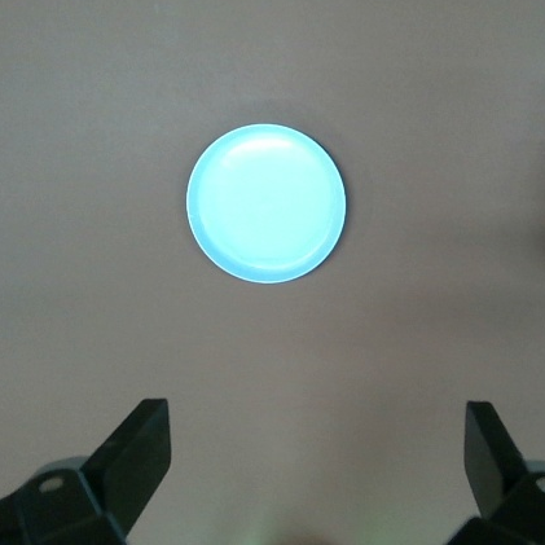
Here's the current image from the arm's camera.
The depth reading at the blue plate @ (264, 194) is 0.60 m.
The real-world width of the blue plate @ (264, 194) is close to 0.19 m.
